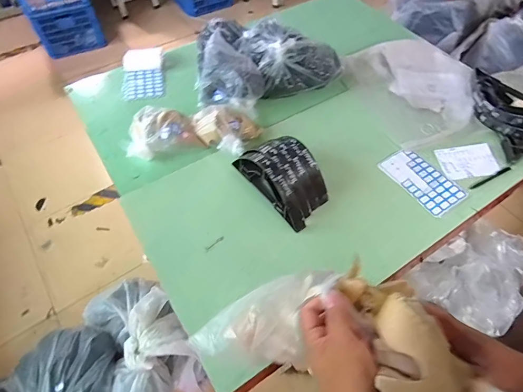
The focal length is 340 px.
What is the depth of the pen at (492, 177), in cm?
91.2
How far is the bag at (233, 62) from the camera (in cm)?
106.6
